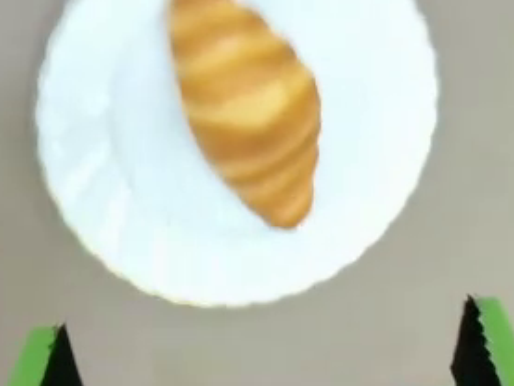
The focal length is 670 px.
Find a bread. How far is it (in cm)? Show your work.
Location: (245, 101)
Edge pixels: (192, 129), (308, 71)
Size in the image = sqrt((308 - 192)^2 + (129 - 71)^2) = 130 px
Physical size ≈ 6.4 cm
Depth = focal length * physical size / size in the image = 670 * 6.4 / 130 = 33.0 cm
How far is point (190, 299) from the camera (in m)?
0.378
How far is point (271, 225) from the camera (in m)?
0.369
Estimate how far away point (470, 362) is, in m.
0.125
